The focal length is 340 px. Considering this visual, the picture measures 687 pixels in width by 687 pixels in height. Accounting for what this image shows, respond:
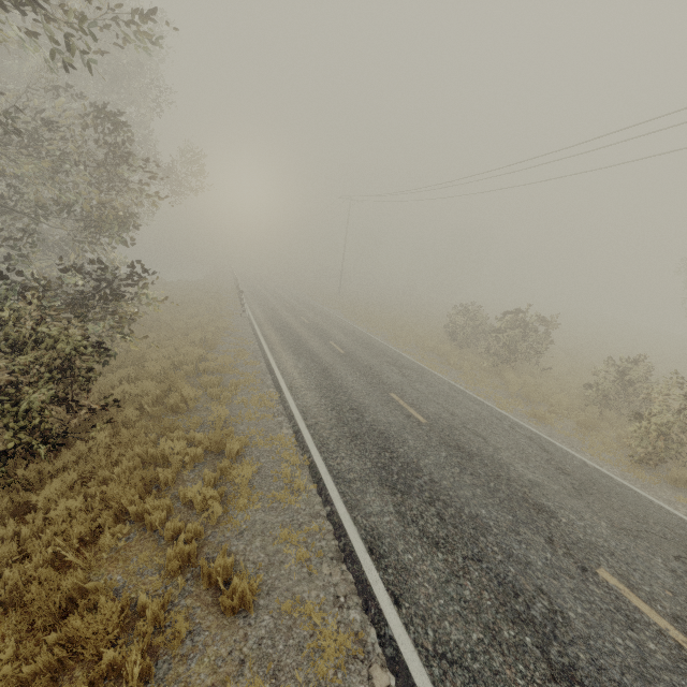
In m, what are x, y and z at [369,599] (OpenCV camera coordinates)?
(0.37, 3.62, 4.86)

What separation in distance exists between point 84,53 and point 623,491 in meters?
13.4

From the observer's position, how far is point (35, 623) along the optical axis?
4.21 metres

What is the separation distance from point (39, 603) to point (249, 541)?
8.64 ft

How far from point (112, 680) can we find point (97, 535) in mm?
2376

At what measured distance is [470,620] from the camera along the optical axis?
4590mm

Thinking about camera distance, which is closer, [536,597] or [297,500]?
[536,597]

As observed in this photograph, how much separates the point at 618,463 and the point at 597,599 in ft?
20.3

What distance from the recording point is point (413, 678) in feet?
12.9

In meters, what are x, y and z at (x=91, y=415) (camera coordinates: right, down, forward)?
(-6.18, 1.78, 8.43)

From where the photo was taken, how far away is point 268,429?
938 centimetres

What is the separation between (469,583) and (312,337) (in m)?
15.4

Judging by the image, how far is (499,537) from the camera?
606 cm

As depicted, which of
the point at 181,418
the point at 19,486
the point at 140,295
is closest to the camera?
the point at 19,486

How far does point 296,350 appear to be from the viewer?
16672 mm

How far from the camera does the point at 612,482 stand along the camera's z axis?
8.38 m

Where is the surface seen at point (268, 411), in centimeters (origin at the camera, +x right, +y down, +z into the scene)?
(-227, 207, 1045)

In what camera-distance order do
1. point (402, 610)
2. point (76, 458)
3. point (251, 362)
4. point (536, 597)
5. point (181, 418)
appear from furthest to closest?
point (251, 362) > point (181, 418) > point (76, 458) > point (536, 597) > point (402, 610)

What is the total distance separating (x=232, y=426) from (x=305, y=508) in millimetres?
3666

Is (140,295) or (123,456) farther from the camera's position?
(140,295)

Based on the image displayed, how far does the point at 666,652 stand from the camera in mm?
4410

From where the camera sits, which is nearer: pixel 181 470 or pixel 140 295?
pixel 181 470
